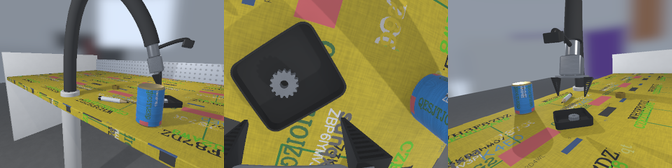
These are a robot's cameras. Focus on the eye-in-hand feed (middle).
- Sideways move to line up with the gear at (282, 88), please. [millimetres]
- left: 14 millimetres
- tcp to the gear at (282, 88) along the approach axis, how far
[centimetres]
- roughly 5.7 centimetres
